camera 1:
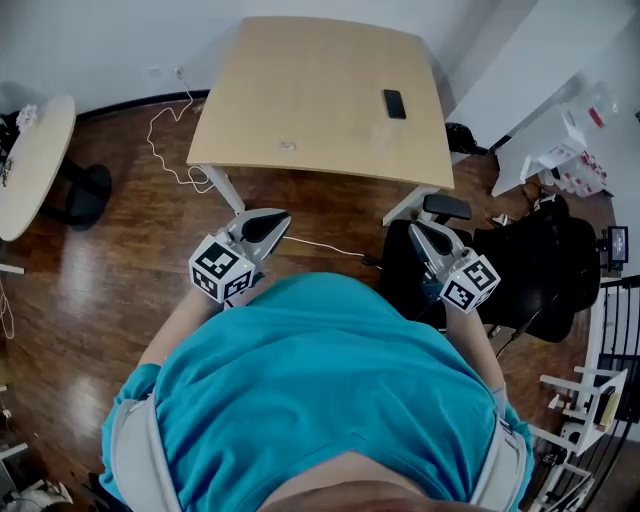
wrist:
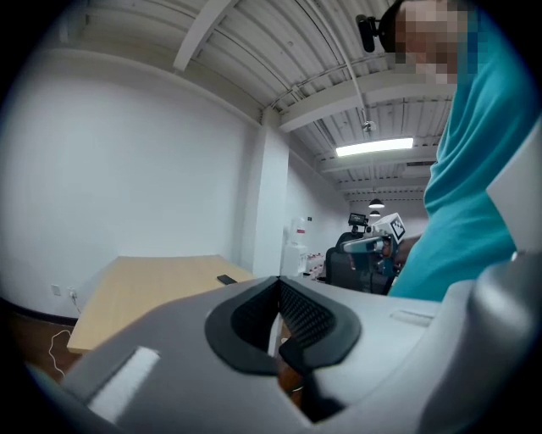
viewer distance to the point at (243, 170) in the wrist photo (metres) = 1.55
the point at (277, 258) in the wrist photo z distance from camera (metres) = 1.70
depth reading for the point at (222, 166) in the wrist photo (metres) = 1.34
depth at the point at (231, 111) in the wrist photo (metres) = 1.34
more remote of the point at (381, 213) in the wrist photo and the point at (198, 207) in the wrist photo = point at (381, 213) in the wrist photo
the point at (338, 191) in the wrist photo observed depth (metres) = 4.61
